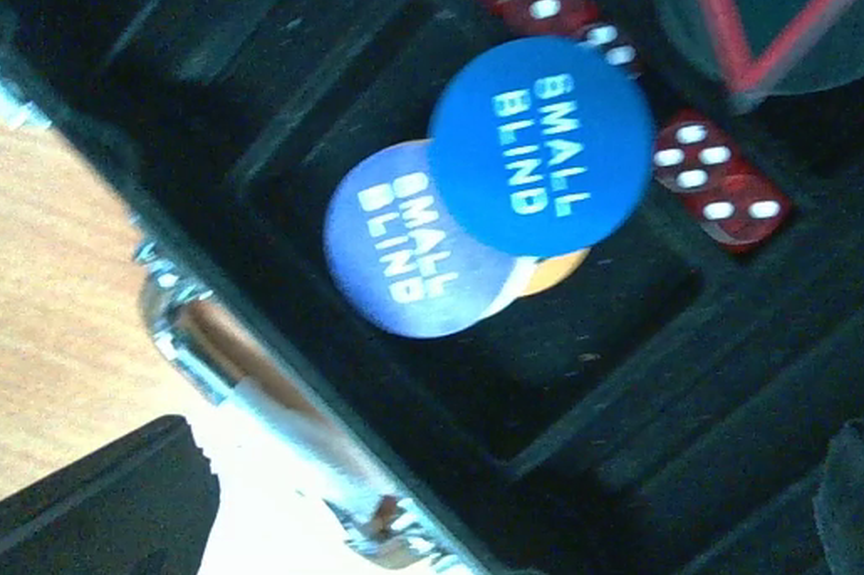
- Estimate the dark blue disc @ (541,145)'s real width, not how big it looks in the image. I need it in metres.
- Around 0.050 m
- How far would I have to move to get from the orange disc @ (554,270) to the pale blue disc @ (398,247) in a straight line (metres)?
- Around 0.039 m
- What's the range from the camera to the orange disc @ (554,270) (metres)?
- Around 0.163 m
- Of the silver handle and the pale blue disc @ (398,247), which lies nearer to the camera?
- The pale blue disc
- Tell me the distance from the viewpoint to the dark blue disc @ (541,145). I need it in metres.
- Around 0.146 m
